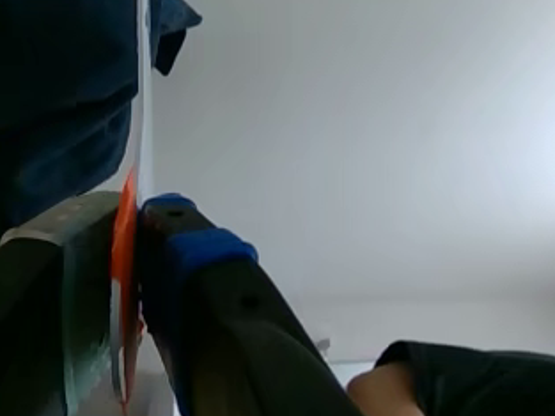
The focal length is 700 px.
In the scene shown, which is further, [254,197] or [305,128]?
[254,197]

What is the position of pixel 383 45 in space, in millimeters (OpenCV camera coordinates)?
(191, -297, 1286)

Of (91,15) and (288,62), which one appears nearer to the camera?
(91,15)

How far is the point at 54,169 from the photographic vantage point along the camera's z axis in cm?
59.9

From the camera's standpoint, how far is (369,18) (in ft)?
4.02

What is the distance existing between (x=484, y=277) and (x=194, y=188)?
1.00m

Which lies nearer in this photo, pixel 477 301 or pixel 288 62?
pixel 288 62

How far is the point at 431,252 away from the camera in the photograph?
2032 millimetres

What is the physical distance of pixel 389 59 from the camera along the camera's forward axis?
131.6cm

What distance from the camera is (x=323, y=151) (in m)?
1.58

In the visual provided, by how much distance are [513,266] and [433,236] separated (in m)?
0.34

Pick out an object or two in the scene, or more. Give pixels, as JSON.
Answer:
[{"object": "disc", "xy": [139, 46]}]

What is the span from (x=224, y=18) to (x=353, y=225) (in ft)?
2.71

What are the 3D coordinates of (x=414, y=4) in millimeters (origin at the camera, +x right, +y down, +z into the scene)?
(229, -346, 1201)

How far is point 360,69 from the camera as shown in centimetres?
134.3

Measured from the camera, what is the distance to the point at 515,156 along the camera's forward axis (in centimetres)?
161.7

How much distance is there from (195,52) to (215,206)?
0.57 m

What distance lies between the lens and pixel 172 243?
0.346 feet
